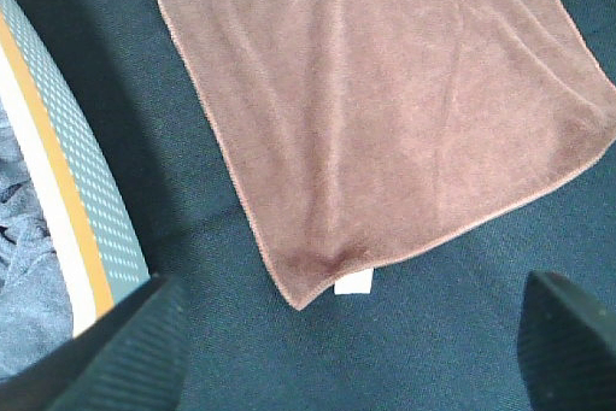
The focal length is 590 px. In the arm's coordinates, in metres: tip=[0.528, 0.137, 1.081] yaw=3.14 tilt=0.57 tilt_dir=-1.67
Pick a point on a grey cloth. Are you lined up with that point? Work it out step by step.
Grey cloth: pixel (21, 316)
Going straight down, the gripper lands at: (314, 294)
Error right in the image: about -0.177 m
Error up in the image: about -0.013 m
Image right, in the arm's axes = (cos(yaw), sin(yaw)) = (cos(3.14), sin(3.14)) = (-1.000, 0.002)
Image up, in the arm's axes = (-sin(yaw), cos(yaw)) = (-0.002, -1.000)
Move = error right * image right + error up * image up = -0.177 * (-1.000, 0.002) + (-0.013) * (-0.002, -1.000) = (0.177, 0.013) m
Target = tip + move = (0.528, 0.137) + (0.177, 0.013) = (0.705, 0.150) m
Length of the move = sqrt(0.177^2 + 0.013^2) = 0.177 m
Lined up (within 0.02 m)? 0.177 >= 0.02, so no
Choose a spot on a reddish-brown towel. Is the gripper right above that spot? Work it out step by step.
Reddish-brown towel: pixel (400, 84)
Going straight down, the gripper lands at: (314, 294)
Error right in the image: about 0.071 m
Error up in the image: about 0.176 m
Image right, in the arm's axes = (cos(yaw), sin(yaw)) = (cos(3.14), sin(3.14)) = (-1.000, 0.002)
Image up, in the arm's axes = (-sin(yaw), cos(yaw)) = (-0.002, -1.000)
Move = error right * image right + error up * image up = 0.071 * (-1.000, 0.002) + 0.176 * (-0.002, -1.000) = (-0.071, -0.176) m
Target = tip + move = (0.528, 0.137) + (-0.071, -0.176) = (0.457, -0.039) m
Length of the move = sqrt((-0.071)^2 + (-0.176)^2) = 0.190 m
Lined up (within 0.02 m)? 0.190 >= 0.02, so no
